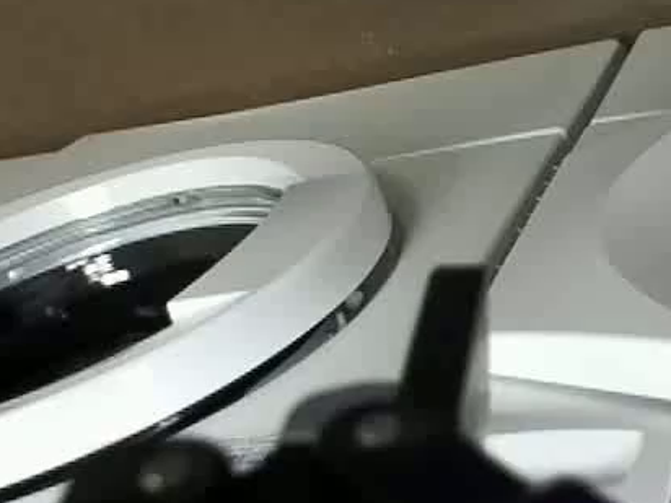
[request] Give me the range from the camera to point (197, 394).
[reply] 679 millimetres
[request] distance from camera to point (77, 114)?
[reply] 1516 millimetres
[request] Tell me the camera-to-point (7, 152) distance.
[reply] 1579 millimetres
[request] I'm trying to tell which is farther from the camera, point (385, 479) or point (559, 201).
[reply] Point (559, 201)
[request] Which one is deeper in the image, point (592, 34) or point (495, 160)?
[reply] Point (592, 34)
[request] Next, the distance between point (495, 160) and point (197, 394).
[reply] 334 millimetres
